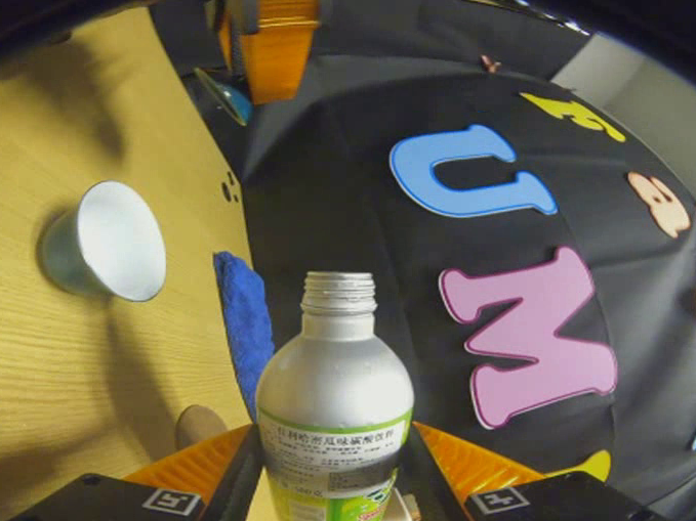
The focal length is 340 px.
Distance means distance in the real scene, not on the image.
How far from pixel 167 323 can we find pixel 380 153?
0.53 metres

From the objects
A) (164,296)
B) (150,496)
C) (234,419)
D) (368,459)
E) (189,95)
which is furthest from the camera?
(189,95)

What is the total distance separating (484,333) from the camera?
1.650 ft

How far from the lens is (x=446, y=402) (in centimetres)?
48.2

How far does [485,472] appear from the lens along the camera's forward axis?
0.08m

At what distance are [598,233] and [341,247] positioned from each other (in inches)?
21.02

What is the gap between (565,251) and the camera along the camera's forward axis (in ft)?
1.70

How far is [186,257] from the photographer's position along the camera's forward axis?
29.7 cm

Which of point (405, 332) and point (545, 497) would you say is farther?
point (405, 332)

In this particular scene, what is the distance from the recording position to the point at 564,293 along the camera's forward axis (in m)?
0.50

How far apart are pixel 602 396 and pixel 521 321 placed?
0.26 metres

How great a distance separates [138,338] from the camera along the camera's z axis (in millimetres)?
178

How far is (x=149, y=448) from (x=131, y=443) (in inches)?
0.70

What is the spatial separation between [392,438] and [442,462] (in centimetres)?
2.2

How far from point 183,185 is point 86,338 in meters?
0.25

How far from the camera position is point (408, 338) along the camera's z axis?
0.53 m

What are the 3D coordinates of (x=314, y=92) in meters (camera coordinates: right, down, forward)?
(-0.062, -0.394, 0.582)

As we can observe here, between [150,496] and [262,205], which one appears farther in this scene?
[262,205]

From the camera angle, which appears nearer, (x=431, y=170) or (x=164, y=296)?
(x=164, y=296)

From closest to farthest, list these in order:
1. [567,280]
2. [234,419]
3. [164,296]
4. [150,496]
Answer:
[150,496]
[164,296]
[234,419]
[567,280]

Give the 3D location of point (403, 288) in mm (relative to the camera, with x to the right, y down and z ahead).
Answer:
(96, 53, 554)

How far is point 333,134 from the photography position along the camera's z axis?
614 mm

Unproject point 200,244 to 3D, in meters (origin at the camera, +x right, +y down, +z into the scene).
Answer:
(-0.168, -0.026, 0.347)
